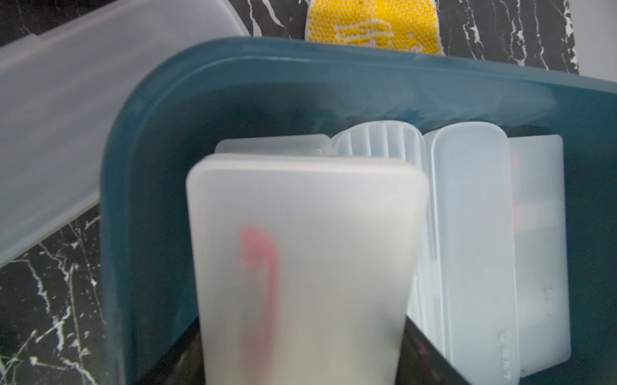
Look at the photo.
(1) How far does the TCP still need to travel forward to reach the level of the teal storage box at (331, 75)?
Solution: ~0.043 m
(2) Find how much the teal storage box at (331, 75) is above or below the end effector axis, per the wrist camera.
Solution: 0.087 m up
(3) is the gripper right of the teal storage box at (331, 75)
Answer yes or no.
Solution: No
